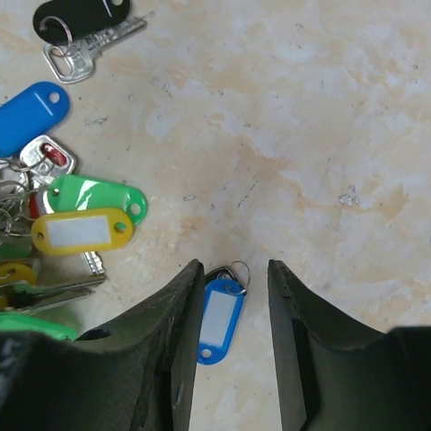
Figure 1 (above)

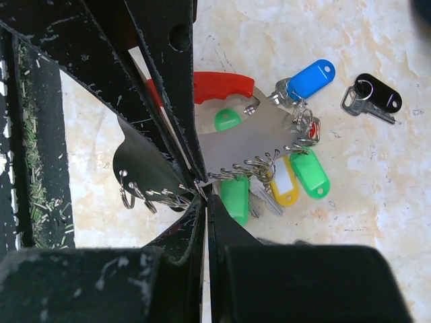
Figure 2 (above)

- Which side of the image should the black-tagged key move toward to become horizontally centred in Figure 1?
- right
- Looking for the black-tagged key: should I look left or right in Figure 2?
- right
